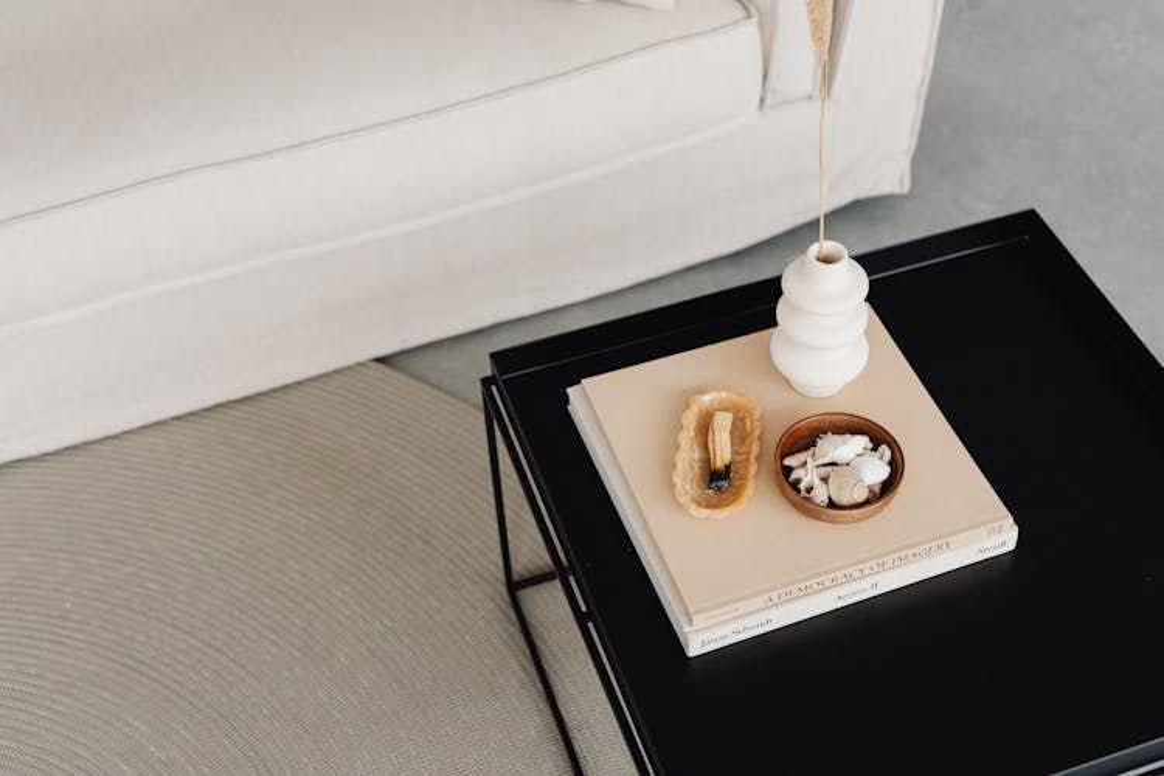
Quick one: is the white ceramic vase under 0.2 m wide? yes
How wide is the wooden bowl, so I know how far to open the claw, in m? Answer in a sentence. The physical width of the wooden bowl comes out to 0.11 m.
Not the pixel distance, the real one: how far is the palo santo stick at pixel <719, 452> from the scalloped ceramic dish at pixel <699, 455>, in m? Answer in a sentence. The actual distance between the palo santo stick at pixel <719, 452> and the scalloped ceramic dish at pixel <699, 455> is close to 0.03 m.
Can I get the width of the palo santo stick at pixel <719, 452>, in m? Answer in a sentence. The palo santo stick at pixel <719, 452> is roughly 0.02 m across.
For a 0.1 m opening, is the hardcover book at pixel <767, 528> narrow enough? no
